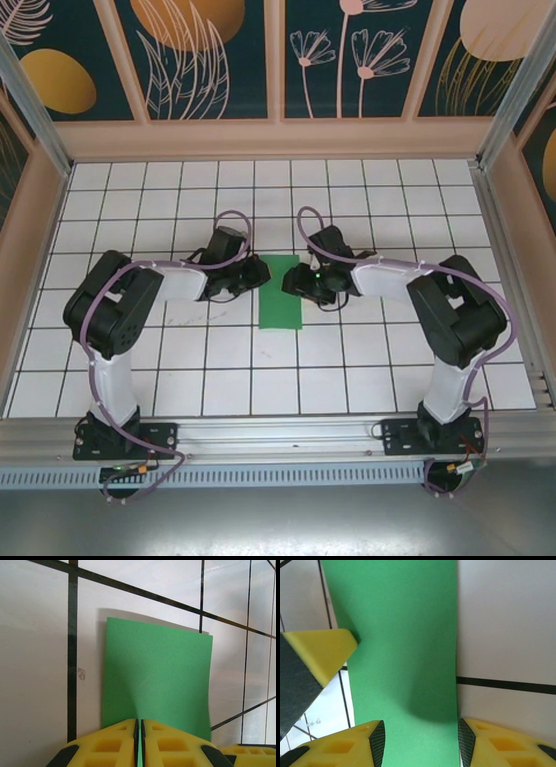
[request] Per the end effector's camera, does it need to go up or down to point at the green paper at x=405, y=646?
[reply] up
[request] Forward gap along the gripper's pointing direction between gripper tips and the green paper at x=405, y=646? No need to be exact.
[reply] approximately 3cm
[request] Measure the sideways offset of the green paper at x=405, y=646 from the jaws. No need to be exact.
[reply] left: 1cm
